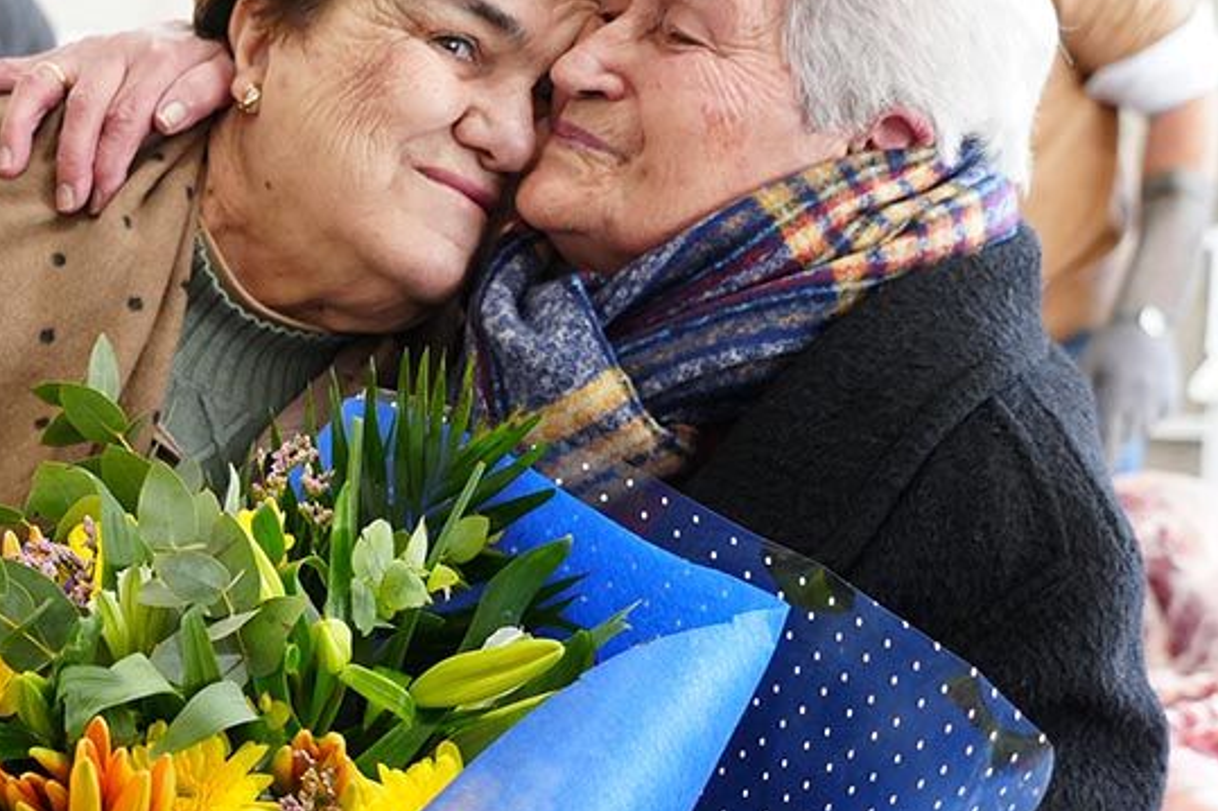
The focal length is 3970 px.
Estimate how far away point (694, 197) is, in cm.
206.7
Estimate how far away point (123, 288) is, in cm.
216.4
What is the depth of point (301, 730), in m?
1.727
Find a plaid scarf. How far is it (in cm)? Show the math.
Location: (715, 303)
Edges: (482, 407), (997, 175)
Span in pixels = √((997 − 482)² + (407 − 175)²) = 565 px
Physical span ≈ 28.9 cm
Distance = focal length × physical span / span in pixels = 3970 × 28.9 / 565 = 203.1 cm
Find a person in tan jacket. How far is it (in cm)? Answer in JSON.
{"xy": [1081, 96], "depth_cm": 388.9}
